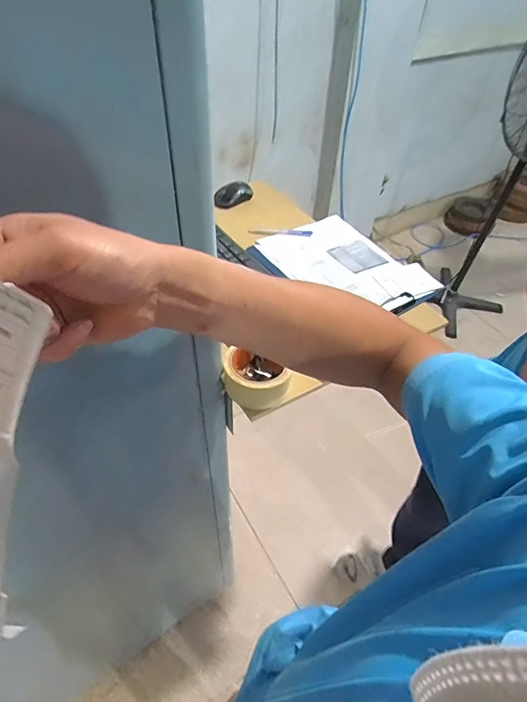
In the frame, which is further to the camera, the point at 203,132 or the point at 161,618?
the point at 161,618

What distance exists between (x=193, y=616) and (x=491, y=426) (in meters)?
1.359

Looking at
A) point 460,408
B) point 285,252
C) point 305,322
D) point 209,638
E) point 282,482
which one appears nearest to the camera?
point 460,408

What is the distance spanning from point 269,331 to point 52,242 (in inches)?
6.65

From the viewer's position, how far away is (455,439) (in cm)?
31.8

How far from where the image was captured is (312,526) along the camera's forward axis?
1.567 m

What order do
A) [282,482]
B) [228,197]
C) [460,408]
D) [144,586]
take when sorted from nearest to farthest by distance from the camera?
[460,408] → [228,197] → [144,586] → [282,482]

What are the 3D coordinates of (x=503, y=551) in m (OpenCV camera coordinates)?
(0.141, 0.118, 0.255)

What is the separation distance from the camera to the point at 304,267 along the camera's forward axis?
32.75 inches

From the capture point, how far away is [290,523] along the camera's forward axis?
1560 millimetres

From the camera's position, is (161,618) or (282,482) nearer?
(161,618)

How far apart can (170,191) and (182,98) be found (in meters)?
0.075

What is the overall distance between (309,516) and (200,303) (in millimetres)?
1429

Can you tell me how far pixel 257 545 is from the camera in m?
1.501

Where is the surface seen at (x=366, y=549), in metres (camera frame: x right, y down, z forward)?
(0.344, 0.666, 1.458)

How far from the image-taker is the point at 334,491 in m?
1.618

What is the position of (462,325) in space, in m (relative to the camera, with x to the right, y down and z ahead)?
(1.084, -0.138, 2.375)

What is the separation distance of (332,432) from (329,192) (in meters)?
1.206

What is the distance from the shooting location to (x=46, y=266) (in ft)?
0.756

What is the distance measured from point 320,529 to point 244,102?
171.8 cm

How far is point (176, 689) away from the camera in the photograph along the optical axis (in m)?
1.248

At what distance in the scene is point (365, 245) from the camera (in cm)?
88.5

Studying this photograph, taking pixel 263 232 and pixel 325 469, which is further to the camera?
pixel 325 469
